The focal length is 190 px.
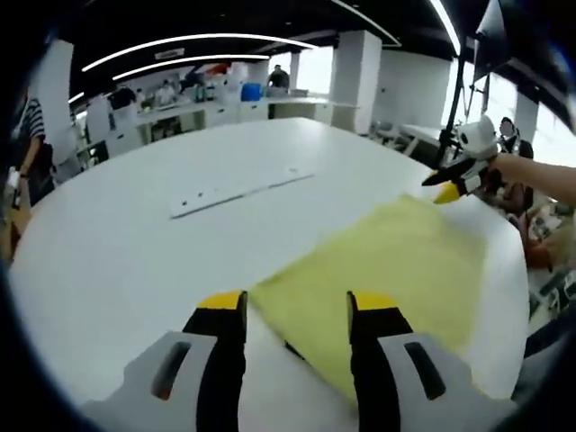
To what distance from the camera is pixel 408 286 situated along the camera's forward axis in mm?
185

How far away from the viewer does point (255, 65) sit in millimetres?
4466

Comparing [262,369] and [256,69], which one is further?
[256,69]

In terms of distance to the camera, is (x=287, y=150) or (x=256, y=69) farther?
(x=256, y=69)

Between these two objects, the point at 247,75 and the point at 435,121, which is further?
the point at 247,75

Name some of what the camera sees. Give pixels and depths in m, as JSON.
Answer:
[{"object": "big white round tabletop", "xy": [135, 243], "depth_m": 0.205}]

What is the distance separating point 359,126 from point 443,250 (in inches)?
155.07

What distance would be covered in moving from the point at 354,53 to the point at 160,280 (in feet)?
14.268

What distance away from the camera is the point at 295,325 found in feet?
0.502

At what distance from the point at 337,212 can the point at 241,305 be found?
0.233 meters

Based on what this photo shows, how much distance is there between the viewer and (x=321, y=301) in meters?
0.173

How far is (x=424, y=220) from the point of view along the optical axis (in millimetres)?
288

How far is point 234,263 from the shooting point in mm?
206

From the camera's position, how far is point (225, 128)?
0.719m

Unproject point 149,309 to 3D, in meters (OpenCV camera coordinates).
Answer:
(-0.155, 0.102, 0.139)

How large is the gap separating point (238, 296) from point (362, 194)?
0.307 meters

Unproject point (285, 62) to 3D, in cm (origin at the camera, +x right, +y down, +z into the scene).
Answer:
(-31.1, -450.8, 442.0)

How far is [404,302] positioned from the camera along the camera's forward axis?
168 millimetres
